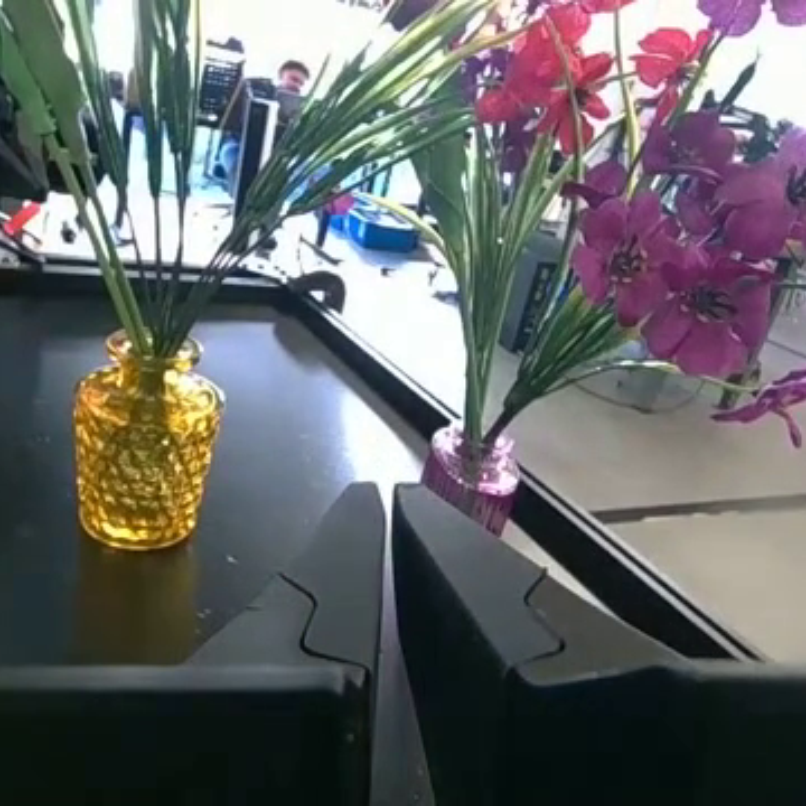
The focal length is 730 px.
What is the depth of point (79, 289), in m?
0.71
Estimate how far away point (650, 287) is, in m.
0.26
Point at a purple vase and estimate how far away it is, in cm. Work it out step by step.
Position in the image: (473, 471)
Endpoints: (424, 466), (515, 488)
Size in the image = √((515 − 424)² + (488 − 466)²) = 94 px
True size ≈ 5.0 cm
Distance from the camera = focal length × true size ÷ size in the image = 730 × 5.0 ÷ 94 = 38.8 cm
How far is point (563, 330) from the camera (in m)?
0.31
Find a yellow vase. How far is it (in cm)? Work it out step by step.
Position in the image: (148, 404)
Endpoints: (74, 434), (212, 452)
Size in the image = √((212 − 74)² + (452 − 434)²) = 139 px
True size ≈ 6.6 cm
Distance from the camera = focal length × true size ÷ size in the image = 730 × 6.6 ÷ 139 = 34.7 cm
